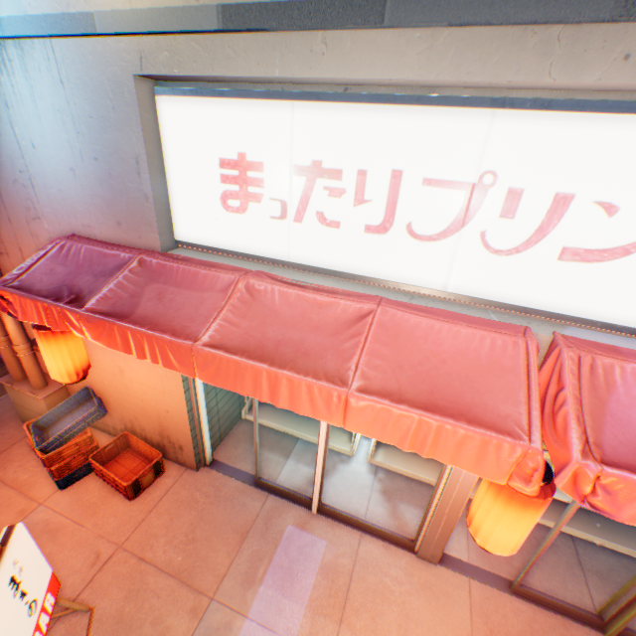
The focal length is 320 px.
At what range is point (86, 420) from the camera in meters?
4.96

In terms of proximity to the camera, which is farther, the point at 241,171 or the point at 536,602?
the point at 536,602

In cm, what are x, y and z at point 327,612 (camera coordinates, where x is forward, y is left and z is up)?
(385, -11, -357)

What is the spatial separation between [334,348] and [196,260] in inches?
74.9

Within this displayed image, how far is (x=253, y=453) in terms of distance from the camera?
5738 mm

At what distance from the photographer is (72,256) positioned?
3.64 meters

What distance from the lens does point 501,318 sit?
274cm

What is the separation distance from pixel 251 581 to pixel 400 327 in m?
3.91

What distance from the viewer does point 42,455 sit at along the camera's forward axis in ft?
15.0

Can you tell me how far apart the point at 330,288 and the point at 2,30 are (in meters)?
4.07

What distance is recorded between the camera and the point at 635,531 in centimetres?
488

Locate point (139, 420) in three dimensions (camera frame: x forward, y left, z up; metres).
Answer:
(5.32, 2.99, -1.72)

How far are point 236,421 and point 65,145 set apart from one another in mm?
4968

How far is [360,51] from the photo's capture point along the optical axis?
7.16ft

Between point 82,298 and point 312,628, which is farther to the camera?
point 312,628

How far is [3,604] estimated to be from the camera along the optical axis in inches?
103

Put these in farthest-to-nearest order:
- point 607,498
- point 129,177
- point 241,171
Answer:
1. point 129,177
2. point 241,171
3. point 607,498

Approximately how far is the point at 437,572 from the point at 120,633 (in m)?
3.90

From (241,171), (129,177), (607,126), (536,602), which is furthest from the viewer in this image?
(536,602)

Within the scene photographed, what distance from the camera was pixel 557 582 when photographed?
4.30 meters

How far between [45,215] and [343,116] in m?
3.92

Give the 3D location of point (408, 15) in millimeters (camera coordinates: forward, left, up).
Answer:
(2020, -577, 1922)

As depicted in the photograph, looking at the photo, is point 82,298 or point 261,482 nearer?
point 82,298
